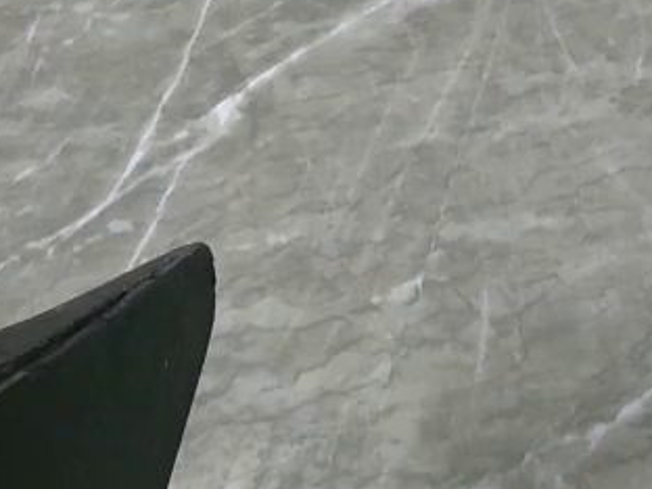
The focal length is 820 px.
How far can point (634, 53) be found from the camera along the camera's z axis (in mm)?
279

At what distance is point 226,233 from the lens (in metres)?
0.288

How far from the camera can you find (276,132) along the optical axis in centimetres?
30.3

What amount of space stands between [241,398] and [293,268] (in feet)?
0.143

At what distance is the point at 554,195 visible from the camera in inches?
10.28

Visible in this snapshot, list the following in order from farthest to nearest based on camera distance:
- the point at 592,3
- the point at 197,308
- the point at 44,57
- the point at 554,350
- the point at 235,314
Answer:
the point at 44,57 → the point at 592,3 → the point at 235,314 → the point at 554,350 → the point at 197,308

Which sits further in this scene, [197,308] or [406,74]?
[406,74]

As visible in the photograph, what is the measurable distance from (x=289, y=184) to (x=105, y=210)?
0.218ft

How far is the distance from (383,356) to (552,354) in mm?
51

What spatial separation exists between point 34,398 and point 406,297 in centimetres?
16.9

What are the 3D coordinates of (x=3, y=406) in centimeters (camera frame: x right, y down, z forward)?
(-3.3, 1.7, 9.4)

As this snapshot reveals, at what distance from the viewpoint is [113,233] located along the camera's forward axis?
30.1 cm

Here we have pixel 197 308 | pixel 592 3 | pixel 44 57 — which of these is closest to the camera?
pixel 197 308

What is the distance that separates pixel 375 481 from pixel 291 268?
7.4 centimetres

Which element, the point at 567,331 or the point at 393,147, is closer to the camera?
the point at 567,331

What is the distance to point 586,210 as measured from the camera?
256 mm

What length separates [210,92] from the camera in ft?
1.054

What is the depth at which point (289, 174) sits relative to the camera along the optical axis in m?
0.293

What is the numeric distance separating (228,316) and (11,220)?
96 millimetres

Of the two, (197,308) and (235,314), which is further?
(235,314)

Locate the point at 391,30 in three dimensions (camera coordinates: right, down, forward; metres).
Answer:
(0.025, -0.083, 0.313)

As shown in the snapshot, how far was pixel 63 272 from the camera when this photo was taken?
11.75 inches

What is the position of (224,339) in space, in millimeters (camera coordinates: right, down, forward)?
(-30, 29, 270)
